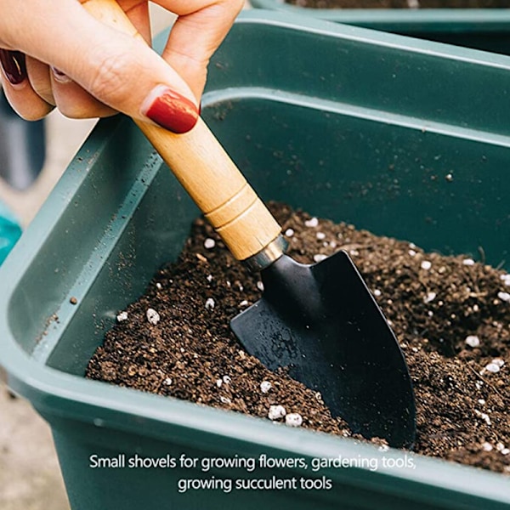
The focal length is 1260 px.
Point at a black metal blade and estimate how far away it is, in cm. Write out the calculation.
Location: (332, 343)
Endpoints: (266, 269), (414, 439)
Size in the image = sqrt((414 - 266)**2 + (439 - 269)**2) = 225 px
Real size ~ 7.5 cm
Distance = focal length * real size / size in the image = 1260 * 7.5 / 225 = 42.0 cm
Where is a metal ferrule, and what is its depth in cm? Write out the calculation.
Location: (267, 255)
Endpoints: (248, 268), (286, 241)
Size in the image = sqrt((286 - 248)**2 + (268 - 241)**2) = 47 px
Real size ~ 1.5 cm
Distance = focal length * real size / size in the image = 1260 * 1.5 / 47 = 40.2 cm
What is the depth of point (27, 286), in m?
0.36
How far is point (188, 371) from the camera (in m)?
0.40
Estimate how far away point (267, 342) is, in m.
0.42
